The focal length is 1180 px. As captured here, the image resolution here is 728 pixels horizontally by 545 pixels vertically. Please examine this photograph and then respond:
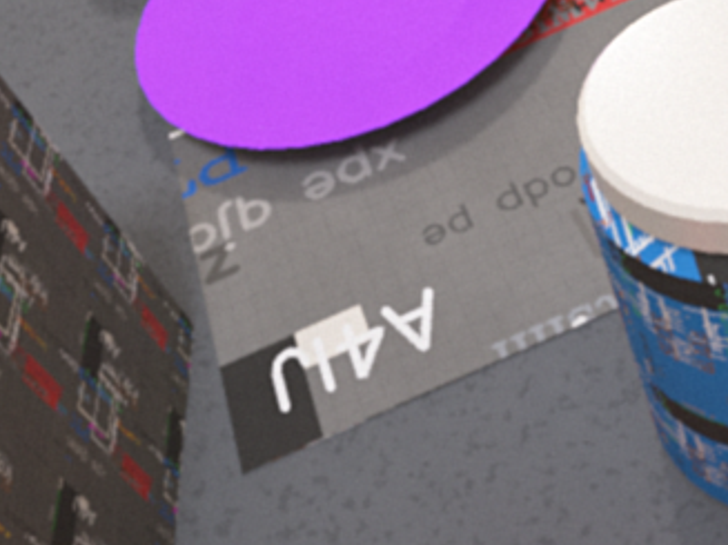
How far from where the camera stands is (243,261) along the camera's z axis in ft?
1.57

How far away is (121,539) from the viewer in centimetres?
37.6

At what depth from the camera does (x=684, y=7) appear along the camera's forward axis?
28.0 centimetres

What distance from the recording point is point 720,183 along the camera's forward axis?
246 millimetres

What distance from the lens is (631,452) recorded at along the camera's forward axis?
37.4cm

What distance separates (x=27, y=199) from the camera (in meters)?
0.36
